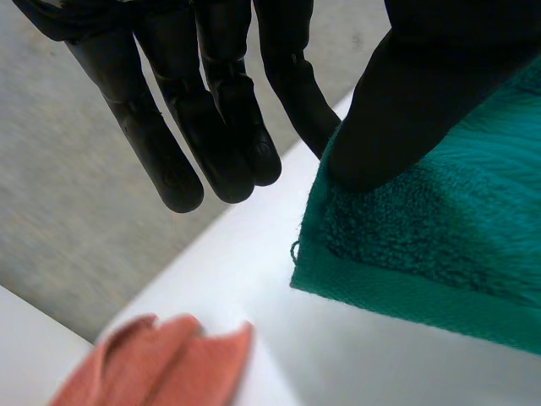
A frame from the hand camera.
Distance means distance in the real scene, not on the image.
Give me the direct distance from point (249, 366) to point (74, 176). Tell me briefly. approx 17.6 inches
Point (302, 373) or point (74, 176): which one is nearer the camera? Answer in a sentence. Point (302, 373) is closest.
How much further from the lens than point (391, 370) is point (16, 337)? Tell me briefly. About 11.0 inches further away.
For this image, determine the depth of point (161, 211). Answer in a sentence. I'd estimate 24.1 inches.
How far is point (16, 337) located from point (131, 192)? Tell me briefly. Roughly 10.8 inches.
